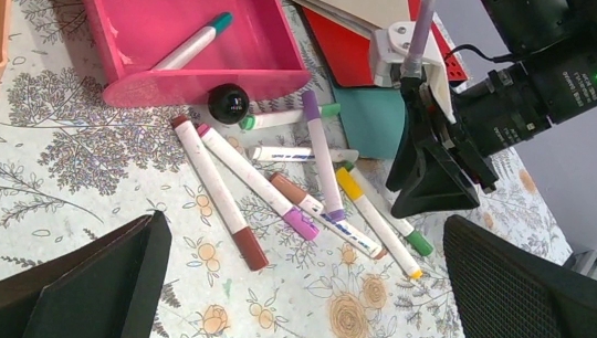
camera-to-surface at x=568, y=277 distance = 9.0cm.
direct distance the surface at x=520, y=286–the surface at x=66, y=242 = 24.5cm.
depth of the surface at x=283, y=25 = 41.5cm.
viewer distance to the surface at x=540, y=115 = 34.5cm.
